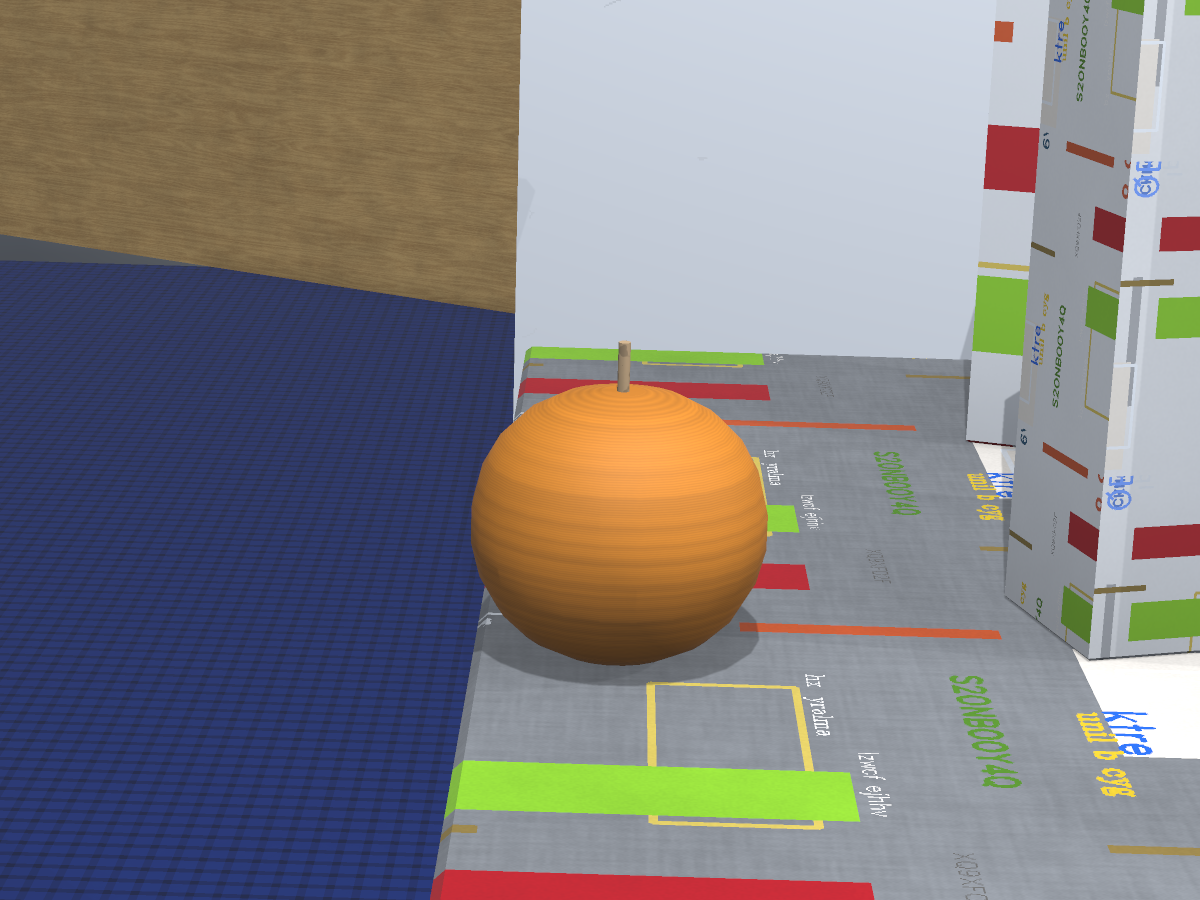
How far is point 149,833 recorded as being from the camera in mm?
2444

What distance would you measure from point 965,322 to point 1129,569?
43.2 cm

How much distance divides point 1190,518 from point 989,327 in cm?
16.5

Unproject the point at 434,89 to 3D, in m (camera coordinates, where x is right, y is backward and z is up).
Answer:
(-0.305, -4.667, 0.664)

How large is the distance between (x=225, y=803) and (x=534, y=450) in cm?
207.9

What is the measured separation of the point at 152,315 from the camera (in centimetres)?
459.0

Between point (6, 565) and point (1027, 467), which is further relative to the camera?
point (6, 565)

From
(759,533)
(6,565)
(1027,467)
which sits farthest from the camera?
(6,565)

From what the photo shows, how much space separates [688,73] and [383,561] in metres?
2.376

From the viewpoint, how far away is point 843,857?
43.3cm

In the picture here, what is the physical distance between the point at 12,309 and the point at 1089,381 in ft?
13.951

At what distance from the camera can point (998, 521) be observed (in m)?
0.625

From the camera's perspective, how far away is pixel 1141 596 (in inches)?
20.82

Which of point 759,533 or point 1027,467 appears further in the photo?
point 1027,467

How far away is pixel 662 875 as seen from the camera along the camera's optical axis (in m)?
0.424

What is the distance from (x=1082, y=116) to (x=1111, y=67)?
0.016 m

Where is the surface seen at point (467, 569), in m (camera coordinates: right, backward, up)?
(-0.170, -3.245, -0.153)

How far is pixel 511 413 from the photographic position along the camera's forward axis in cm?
399.8

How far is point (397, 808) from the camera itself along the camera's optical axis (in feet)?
8.261

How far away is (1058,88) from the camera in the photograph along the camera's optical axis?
0.530m

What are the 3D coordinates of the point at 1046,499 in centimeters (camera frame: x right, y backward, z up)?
(9.6, -54.5, -1.1)

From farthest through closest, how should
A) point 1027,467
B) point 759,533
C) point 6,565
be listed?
1. point 6,565
2. point 1027,467
3. point 759,533

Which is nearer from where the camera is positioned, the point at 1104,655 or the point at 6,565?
the point at 1104,655
